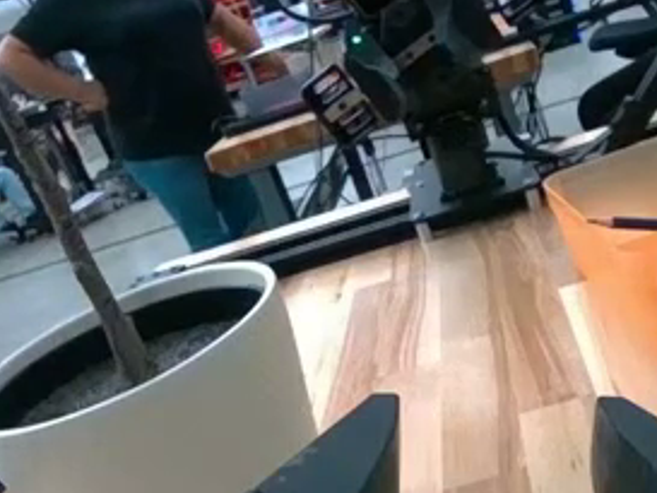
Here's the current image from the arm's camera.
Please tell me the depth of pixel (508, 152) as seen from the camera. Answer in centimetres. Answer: 75.2 centimetres
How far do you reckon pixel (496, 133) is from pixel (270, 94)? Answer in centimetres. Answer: 129.6 centimetres
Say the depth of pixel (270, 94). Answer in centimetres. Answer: 201.2 centimetres
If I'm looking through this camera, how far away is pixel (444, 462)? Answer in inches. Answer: 15.8 inches
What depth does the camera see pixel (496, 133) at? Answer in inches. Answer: 30.7 inches
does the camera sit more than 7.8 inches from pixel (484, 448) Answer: Yep
